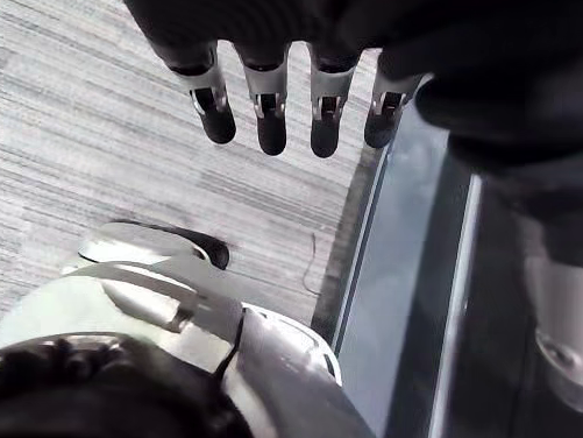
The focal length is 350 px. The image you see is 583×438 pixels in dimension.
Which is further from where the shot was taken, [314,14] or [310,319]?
[310,319]

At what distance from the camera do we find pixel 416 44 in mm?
63

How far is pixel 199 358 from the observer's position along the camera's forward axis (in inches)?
5.09

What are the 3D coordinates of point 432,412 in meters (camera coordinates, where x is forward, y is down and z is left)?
(0.488, 0.279, -0.203)

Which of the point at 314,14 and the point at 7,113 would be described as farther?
the point at 7,113

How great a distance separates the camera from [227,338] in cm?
14.4

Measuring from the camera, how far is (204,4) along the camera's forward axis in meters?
0.08

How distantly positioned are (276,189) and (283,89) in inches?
18.79

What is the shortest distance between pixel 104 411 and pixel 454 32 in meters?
0.12

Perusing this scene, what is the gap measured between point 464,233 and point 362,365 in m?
0.26

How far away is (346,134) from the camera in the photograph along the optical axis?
26.46 inches

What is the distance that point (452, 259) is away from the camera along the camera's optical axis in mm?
534

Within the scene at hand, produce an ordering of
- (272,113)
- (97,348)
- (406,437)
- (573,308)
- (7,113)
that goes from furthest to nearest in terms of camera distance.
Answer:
(7,113)
(406,437)
(272,113)
(97,348)
(573,308)

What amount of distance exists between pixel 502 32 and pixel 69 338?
0.14 m

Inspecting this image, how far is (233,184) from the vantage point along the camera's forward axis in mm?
606

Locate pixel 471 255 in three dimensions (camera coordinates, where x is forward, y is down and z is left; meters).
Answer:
(0.540, 0.058, -0.285)

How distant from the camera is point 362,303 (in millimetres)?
489

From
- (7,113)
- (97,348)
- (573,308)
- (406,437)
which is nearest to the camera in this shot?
(573,308)

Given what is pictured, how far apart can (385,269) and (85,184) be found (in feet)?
1.52

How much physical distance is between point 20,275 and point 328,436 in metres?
0.56

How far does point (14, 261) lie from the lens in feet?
1.70

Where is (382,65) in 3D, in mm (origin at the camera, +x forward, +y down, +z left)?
(76, -32, -19)

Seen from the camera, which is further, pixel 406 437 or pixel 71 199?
pixel 71 199
